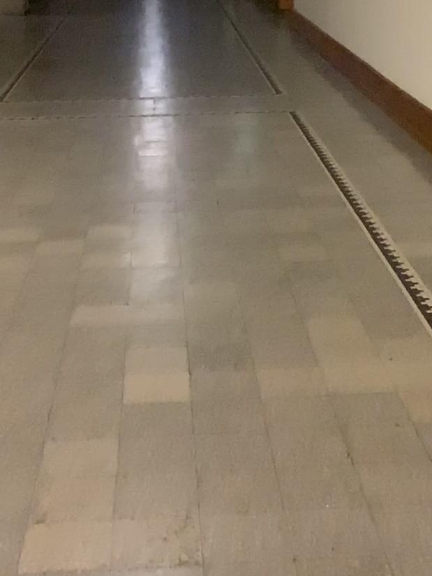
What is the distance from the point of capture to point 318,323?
3.81m

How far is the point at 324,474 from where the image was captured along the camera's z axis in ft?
9.42

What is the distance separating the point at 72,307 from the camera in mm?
3982

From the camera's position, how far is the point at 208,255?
177 inches

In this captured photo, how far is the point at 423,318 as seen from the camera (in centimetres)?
382

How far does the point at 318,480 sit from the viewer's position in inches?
112

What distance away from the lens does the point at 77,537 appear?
2627 millimetres

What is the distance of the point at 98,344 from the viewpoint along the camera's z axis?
3.67 meters

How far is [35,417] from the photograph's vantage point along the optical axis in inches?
125
